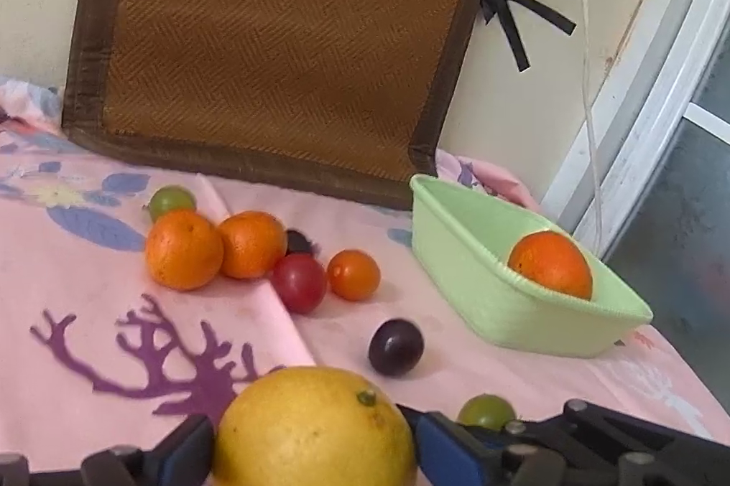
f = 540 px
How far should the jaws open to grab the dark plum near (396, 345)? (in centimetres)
2.9 centimetres.
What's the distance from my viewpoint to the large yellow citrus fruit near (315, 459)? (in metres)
0.121 metres.
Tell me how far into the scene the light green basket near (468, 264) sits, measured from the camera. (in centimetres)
32.3 centimetres.
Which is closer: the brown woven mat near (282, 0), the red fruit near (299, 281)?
The red fruit.
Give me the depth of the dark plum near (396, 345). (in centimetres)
24.9 centimetres.
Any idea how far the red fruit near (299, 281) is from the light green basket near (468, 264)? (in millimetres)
117 millimetres.
